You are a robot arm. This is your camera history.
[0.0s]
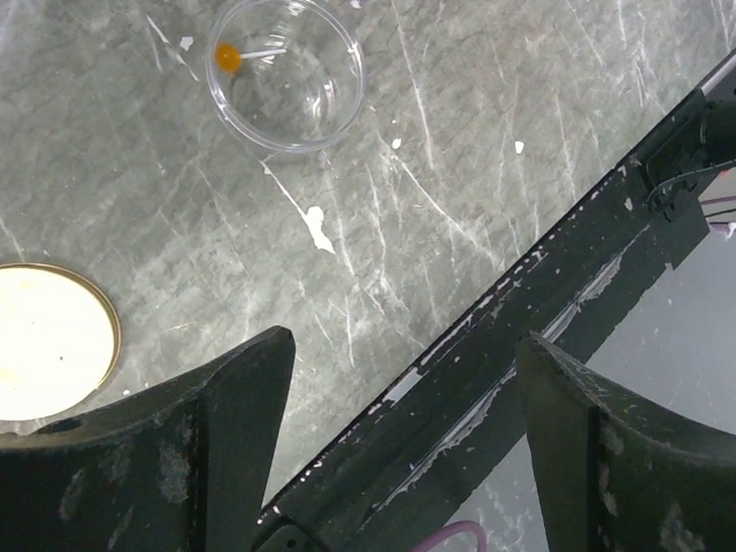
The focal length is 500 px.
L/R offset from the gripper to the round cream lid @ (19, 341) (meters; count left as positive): 0.208
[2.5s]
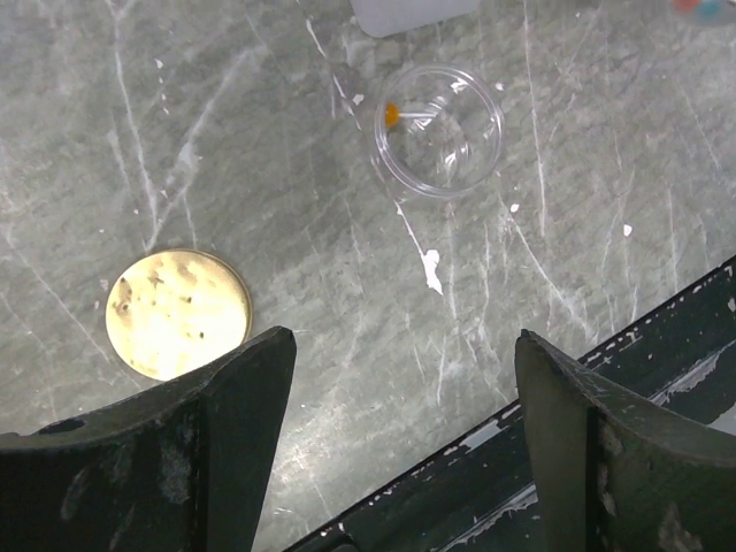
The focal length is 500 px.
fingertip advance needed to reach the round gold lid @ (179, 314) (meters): 0.096
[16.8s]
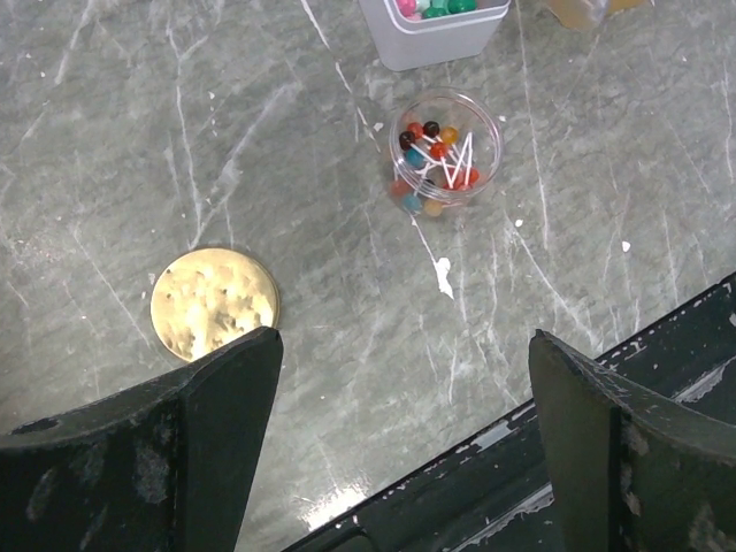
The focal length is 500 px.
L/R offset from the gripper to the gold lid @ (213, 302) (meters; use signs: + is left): 0.140
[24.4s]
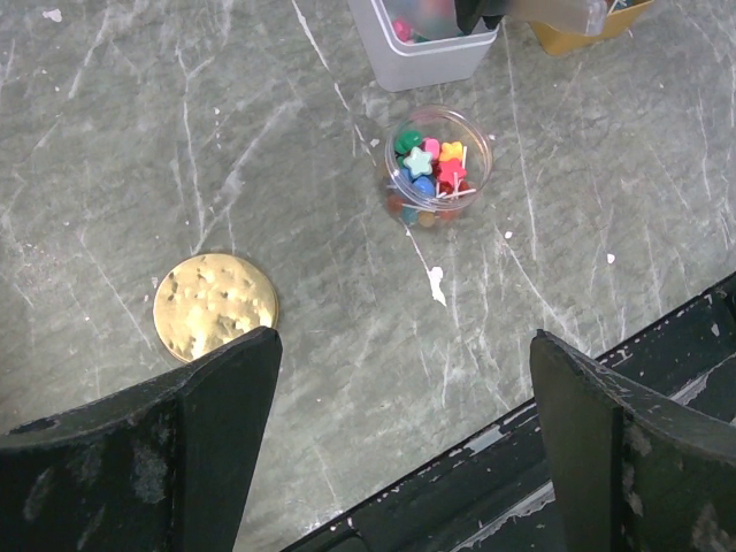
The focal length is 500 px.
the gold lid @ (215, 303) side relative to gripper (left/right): left
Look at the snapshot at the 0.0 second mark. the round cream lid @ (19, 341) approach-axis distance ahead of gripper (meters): 0.055
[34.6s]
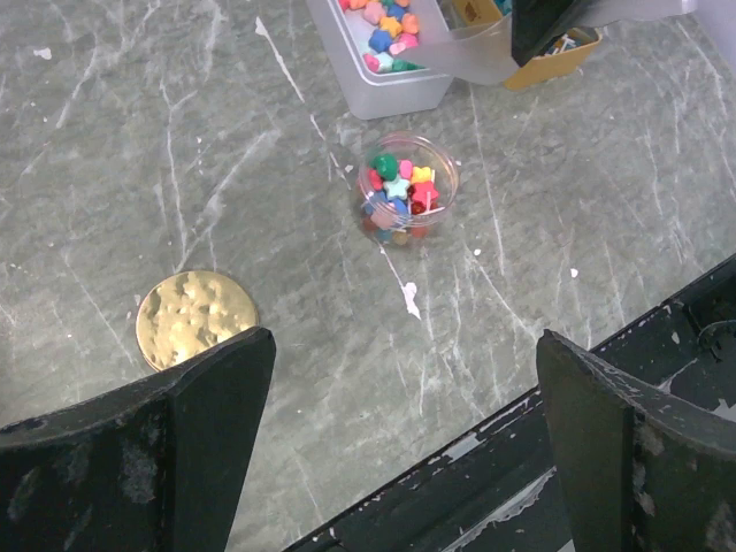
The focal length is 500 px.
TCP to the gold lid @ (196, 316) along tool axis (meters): 0.126
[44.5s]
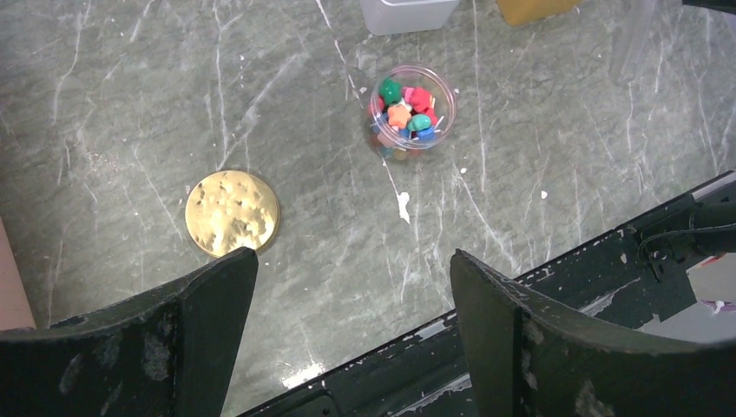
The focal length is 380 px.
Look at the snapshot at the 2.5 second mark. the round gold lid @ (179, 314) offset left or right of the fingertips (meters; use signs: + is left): 0.148
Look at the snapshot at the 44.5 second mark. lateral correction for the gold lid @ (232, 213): left
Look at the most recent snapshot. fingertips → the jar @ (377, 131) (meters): 0.242
